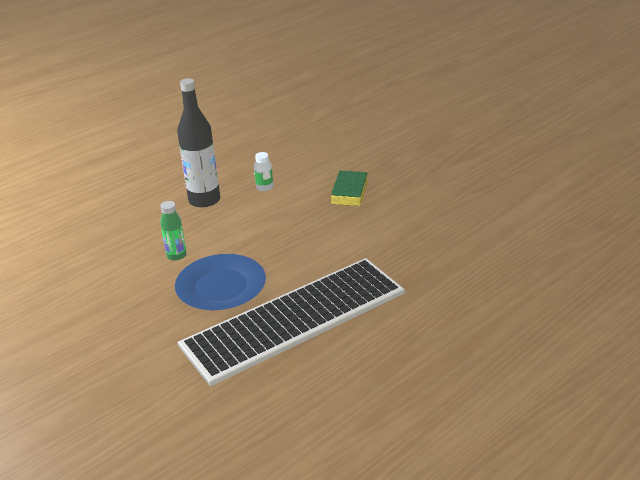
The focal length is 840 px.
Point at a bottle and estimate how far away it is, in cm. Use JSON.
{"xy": [263, 172], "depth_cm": 197.0}
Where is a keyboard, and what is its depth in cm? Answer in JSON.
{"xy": [288, 320], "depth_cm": 158.6}
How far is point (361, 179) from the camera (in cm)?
196.5
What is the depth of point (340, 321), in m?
1.589
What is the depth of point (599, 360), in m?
1.486
